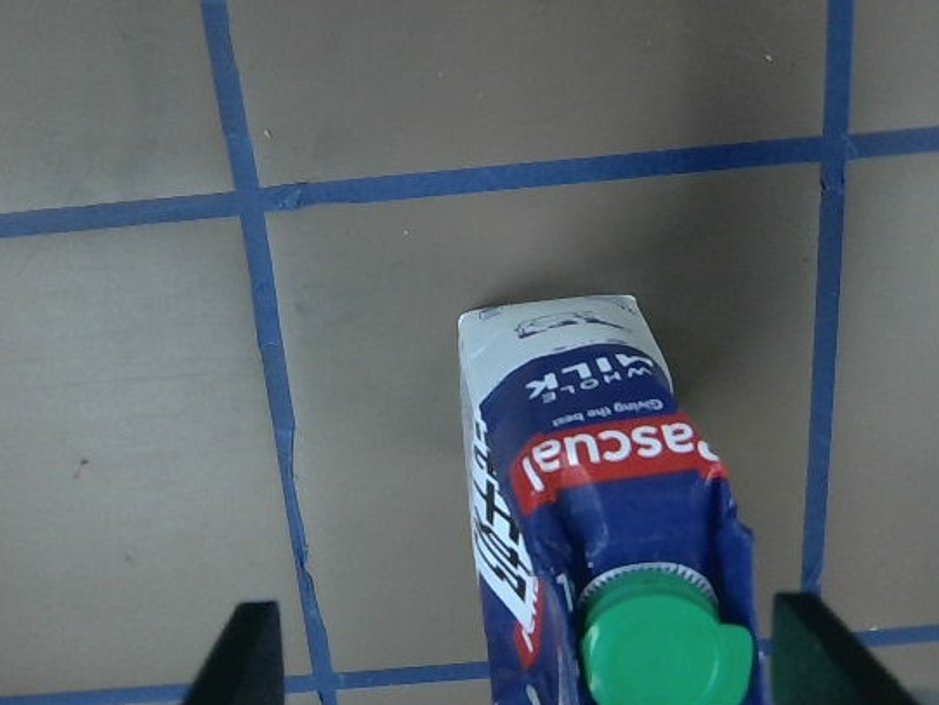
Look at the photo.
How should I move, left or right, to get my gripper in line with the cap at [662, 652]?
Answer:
right
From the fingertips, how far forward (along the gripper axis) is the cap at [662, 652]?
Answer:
5 mm
